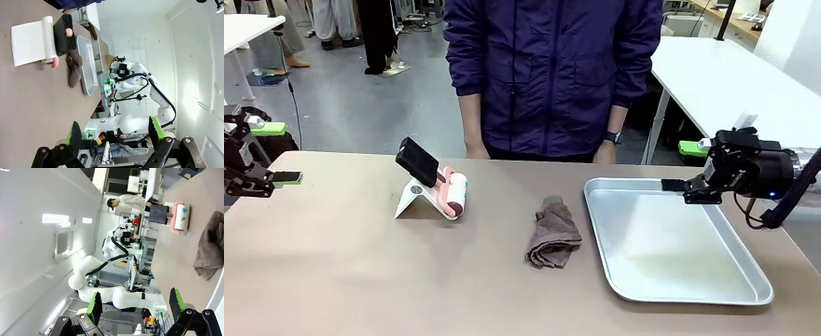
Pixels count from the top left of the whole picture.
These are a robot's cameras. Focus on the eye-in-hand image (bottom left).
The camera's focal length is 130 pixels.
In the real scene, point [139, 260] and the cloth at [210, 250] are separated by 6.6 ft, point to point.
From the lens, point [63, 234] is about 10.1 ft away.
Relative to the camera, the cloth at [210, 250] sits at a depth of 0.8 ft.
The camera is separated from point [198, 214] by 1.2 ft.
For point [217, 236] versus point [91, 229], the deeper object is point [91, 229].
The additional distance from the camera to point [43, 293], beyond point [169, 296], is 6.5 ft.
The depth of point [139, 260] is 7.4 ft.
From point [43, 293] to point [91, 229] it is 11.0 ft.
